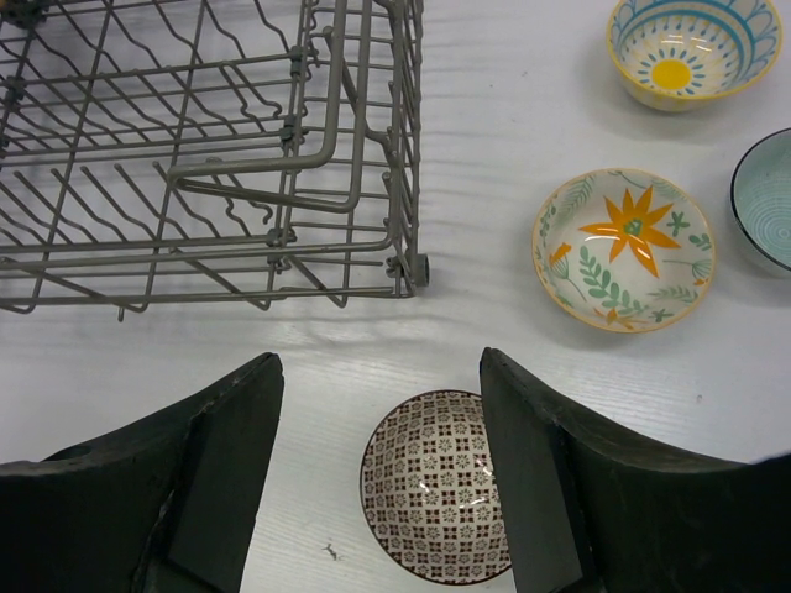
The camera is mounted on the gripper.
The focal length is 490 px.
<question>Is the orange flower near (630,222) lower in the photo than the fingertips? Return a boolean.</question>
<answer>False.</answer>
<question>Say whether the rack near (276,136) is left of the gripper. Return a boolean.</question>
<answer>True</answer>
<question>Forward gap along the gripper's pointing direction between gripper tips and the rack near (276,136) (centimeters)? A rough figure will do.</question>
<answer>Something like 31cm.</answer>
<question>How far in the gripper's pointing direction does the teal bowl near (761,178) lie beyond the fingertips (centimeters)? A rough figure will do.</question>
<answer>Roughly 21cm.</answer>
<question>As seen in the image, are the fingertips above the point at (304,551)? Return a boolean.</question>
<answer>True.</answer>
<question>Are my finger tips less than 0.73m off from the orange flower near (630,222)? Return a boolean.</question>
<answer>True</answer>
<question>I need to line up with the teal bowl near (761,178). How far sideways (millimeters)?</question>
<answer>It comes to 271mm to the right.</answer>
